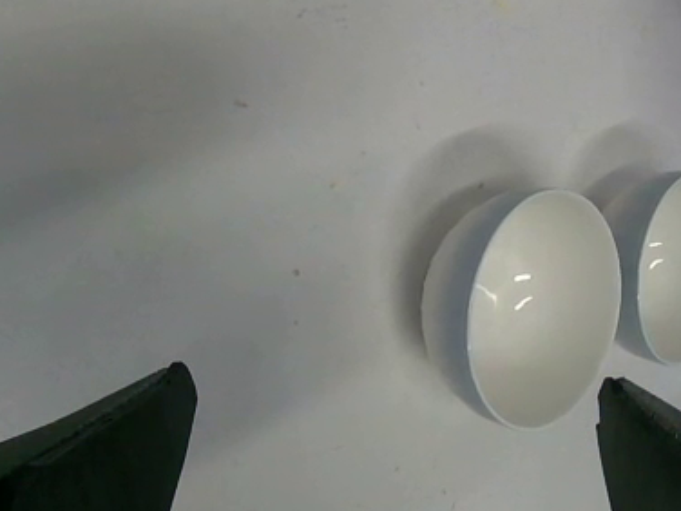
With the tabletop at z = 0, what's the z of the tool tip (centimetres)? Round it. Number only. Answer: 16
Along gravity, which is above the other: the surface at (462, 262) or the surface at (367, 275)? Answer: surface at (462, 262)
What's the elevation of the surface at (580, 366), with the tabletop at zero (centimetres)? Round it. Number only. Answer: 5
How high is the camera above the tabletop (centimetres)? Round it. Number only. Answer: 27
